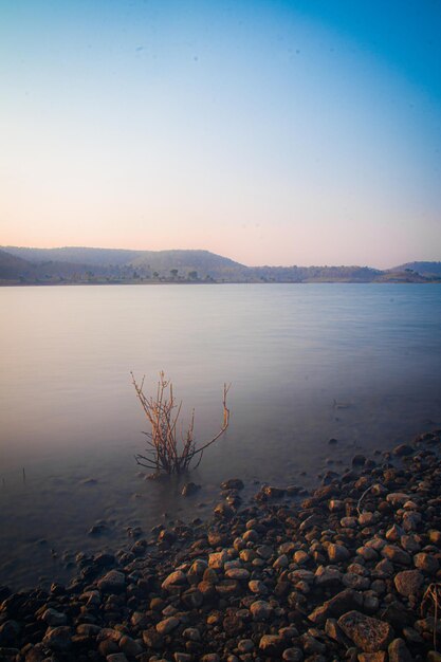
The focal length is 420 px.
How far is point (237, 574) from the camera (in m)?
4.031
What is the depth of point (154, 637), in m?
3.416
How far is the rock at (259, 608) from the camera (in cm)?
360.4
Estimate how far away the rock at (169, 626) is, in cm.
352.5
